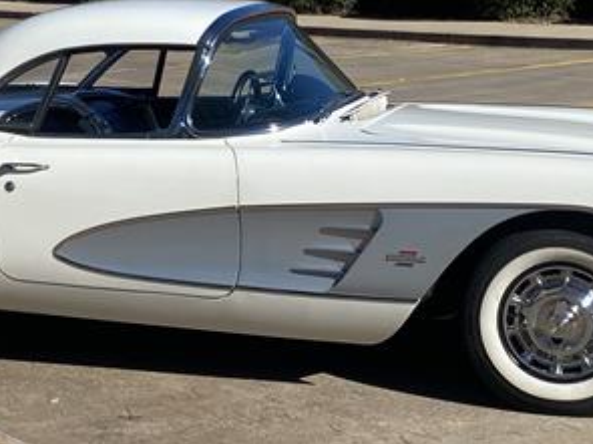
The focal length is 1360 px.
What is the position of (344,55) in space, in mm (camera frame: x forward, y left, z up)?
(19726, -692, 2403)

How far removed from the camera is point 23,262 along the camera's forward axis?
513 centimetres

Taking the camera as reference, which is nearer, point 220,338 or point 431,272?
point 431,272

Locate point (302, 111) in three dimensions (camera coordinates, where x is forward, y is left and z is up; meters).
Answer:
(5.21, -0.02, 0.42)

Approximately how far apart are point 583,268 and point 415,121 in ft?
3.30

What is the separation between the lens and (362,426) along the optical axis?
4721mm

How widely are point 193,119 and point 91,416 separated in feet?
3.81

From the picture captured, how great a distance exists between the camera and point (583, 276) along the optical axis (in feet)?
15.6

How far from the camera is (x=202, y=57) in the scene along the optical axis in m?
5.14

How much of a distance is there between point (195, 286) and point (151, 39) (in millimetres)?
1018

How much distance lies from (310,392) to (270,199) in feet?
2.52

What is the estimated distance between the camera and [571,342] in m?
4.79

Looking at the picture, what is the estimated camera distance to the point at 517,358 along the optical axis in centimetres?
484

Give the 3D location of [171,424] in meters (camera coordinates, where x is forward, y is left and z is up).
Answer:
(4.72, 0.43, -0.71)

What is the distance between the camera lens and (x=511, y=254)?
473 centimetres

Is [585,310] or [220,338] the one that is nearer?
[585,310]

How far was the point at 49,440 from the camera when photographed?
14.9ft

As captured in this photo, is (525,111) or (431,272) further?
(525,111)

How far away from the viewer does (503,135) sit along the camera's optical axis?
5.06 metres

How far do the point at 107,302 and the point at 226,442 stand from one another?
2.80 ft

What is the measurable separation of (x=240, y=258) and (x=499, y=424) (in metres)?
1.09
